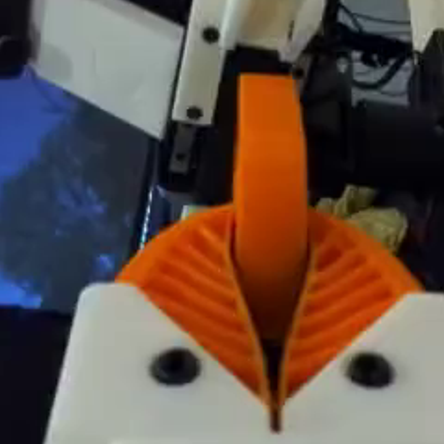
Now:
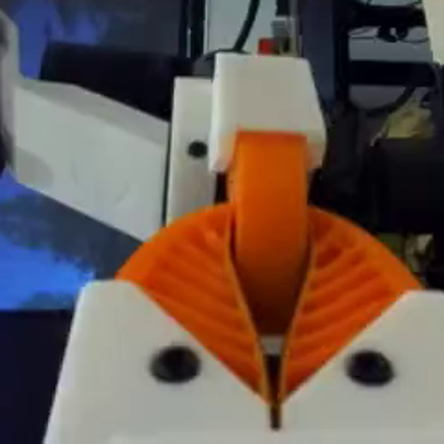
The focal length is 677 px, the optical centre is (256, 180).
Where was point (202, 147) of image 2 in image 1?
[215, 33]
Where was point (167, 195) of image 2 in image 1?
[176, 82]
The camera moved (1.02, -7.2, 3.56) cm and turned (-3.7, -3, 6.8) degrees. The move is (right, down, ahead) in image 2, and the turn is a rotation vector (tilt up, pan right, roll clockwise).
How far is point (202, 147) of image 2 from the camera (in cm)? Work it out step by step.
In image 1: (215, 33)
Lens distortion: small
Without the rotation = (215, 33) rotated by (3.7, 3, -6.8) degrees = (230, -9)
Disparity in y = -9 - 147 = -156 px
Pixels from centre = -9 - 180 = -189 px
Depth = (focal length * move down - pixels from centre * move ahead) / disparity = (677 * (-7.2) - (-189) * 3.56) / (-156) = (-4874.4 - (-672.84)) / (-156) = -4201.56 / (-156) = 26.9 cm
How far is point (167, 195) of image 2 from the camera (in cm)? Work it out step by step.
In image 1: (176, 82)
Lens distortion: small
Without the rotation = (176, 82) rotated by (3.7, 3, -6.8) degrees = (197, 46)
Disparity in y = 46 - 195 = -149 px
Pixels from centre = 46 - 180 = -134 px
Depth = (focal length * move down - pixels from centre * move ahead) / disparity = (677 * (-7.2) - (-134) * 3.56) / (-149) = (-4874.4 - (-477.04)) / (-149) = -4397.36 / (-149) = 29.5 cm
